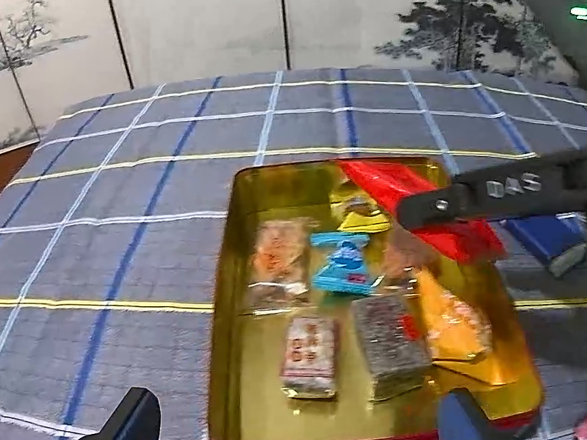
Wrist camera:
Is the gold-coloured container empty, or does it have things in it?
It has several wrapped items in it.
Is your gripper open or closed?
Your gripper looks open, with its two dark tips apart at the bottom of the view.
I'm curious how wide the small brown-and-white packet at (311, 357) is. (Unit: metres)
0.031 meters
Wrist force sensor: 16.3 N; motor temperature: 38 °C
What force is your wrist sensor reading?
16.3 N
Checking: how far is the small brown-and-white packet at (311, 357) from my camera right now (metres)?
0.242 meters
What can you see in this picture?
A shiny gold-coloured container of small wrapped packets sits on a checked cloth, with a dark arm marked 'DAS' reaching in from the right by a red packet.
